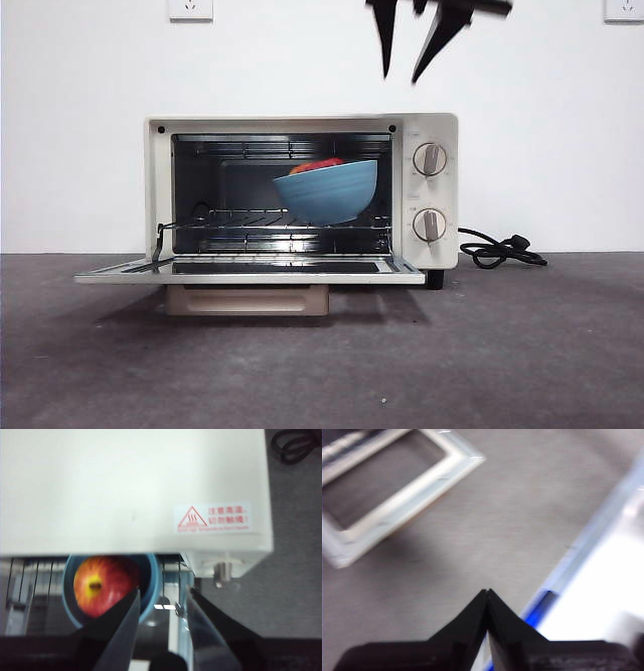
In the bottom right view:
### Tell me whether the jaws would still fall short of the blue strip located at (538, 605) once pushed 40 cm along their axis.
Nope.

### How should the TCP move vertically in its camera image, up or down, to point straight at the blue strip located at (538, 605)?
Down.

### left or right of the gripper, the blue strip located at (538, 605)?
Right.

